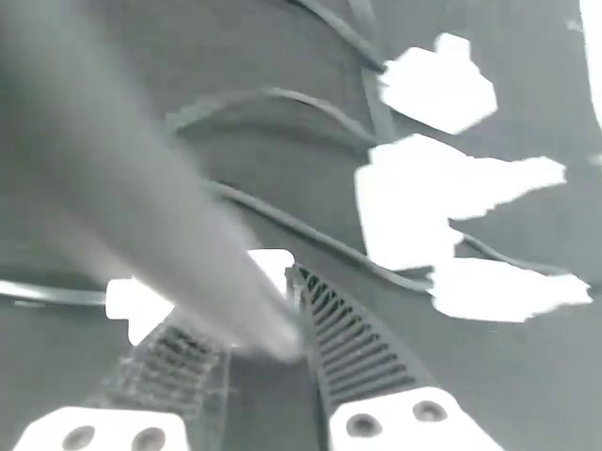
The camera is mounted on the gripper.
Prompt: Which is nearer in depth, the spot at pixel (x=549, y=132) or the spot at pixel (x=306, y=16)?
Options: the spot at pixel (x=306, y=16) | the spot at pixel (x=549, y=132)
Response: the spot at pixel (x=306, y=16)

Prompt: Which is nearer in depth, the spot at pixel (x=359, y=71) or the spot at pixel (x=554, y=243)?
Options: the spot at pixel (x=359, y=71) | the spot at pixel (x=554, y=243)
Response: the spot at pixel (x=359, y=71)

Prompt: Which is nearer in depth, the spot at pixel (x=576, y=402) or the spot at pixel (x=337, y=163)?
Options: the spot at pixel (x=576, y=402) | the spot at pixel (x=337, y=163)
Response: the spot at pixel (x=337, y=163)

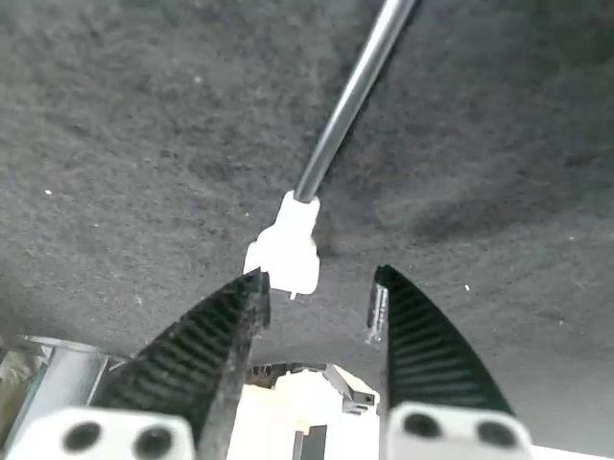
Prompt: Which is nearer in depth, the spot at pixel (x=35, y=51) or the spot at pixel (x=274, y=225)?
Options: the spot at pixel (x=274, y=225) | the spot at pixel (x=35, y=51)
Response: the spot at pixel (x=35, y=51)

Prompt: Which is nearer in depth, the spot at pixel (x=421, y=83) or the spot at pixel (x=405, y=241)?
Options: the spot at pixel (x=421, y=83) | the spot at pixel (x=405, y=241)
Response: the spot at pixel (x=421, y=83)

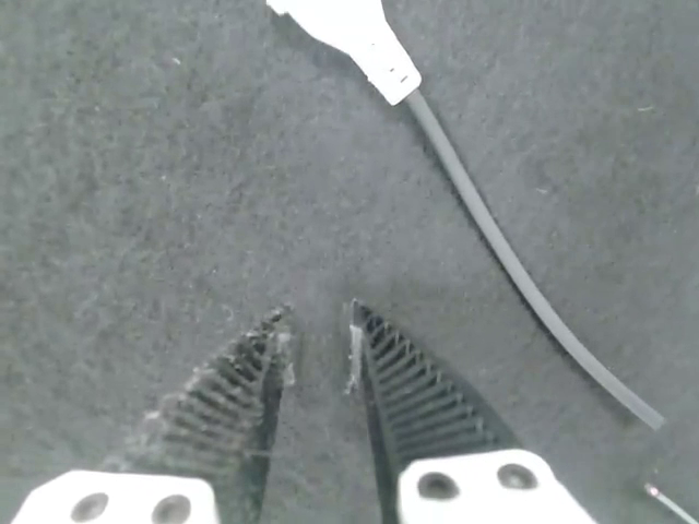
Prompt: Which is nearer in depth, the spot at pixel (x=402, y=424) or the spot at pixel (x=340, y=485)?
Options: the spot at pixel (x=402, y=424) | the spot at pixel (x=340, y=485)
Response: the spot at pixel (x=402, y=424)

